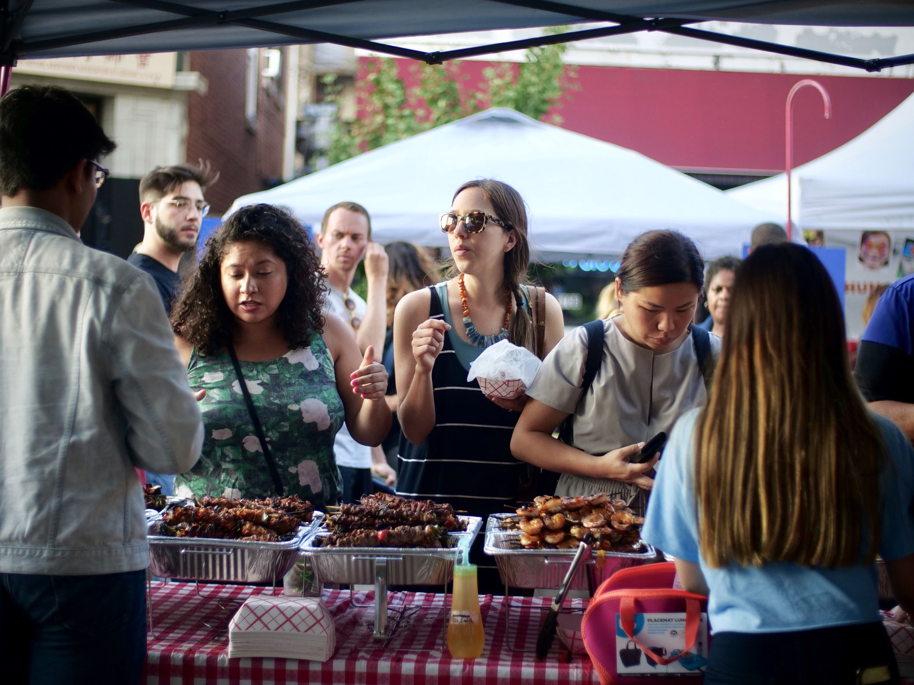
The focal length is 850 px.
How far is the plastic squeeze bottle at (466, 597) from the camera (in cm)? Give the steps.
Opposite edges: (465, 536), (465, 658)
True span ≈ 28.8 cm
Apparent span = 658 − 536 = 122 px
Distance = focal length × true span ÷ apparent span = 850 × 28.8 ÷ 122 = 200.7 cm
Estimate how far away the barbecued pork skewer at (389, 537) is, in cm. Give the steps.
Opposite edges: (318, 536), (445, 536)
True span ≈ 31.4 cm
Apparent span = 445 − 318 = 127 px
Distance = focal length × true span ÷ apparent span = 850 × 31.4 ÷ 127 = 210.2 cm
